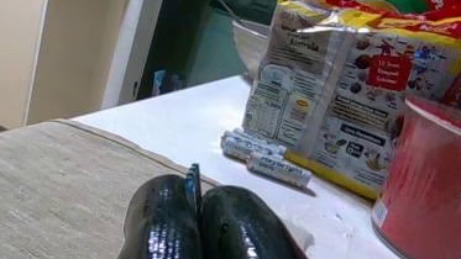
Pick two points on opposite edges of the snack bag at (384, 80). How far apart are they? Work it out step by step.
Physical size ≈ 14.8 cm
Endpoints: (268, 46), (455, 102)
Apparent size = √((455 - 268)² + (102 - 46)²) = 195 px
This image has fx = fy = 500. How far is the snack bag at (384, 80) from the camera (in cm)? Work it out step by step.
Depth = focal length · physical size / apparent size = 500 · 14.8 / 195 = 37.9 cm
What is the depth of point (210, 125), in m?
0.452
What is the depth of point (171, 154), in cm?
36.0
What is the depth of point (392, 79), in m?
0.359
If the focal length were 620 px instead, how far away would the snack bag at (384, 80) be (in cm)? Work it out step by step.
Depth = focal length · physical size / apparent size = 620 · 14.8 / 195 = 47.1 cm
